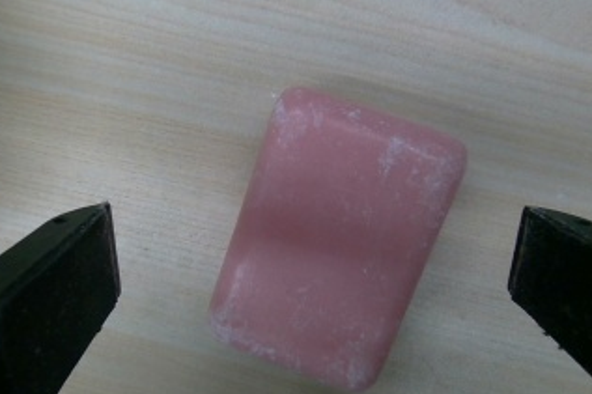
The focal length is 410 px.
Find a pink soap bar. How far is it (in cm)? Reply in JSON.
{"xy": [338, 232], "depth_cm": 10.9}
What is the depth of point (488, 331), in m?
0.135
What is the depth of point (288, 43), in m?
0.129
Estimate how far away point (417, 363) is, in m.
0.140
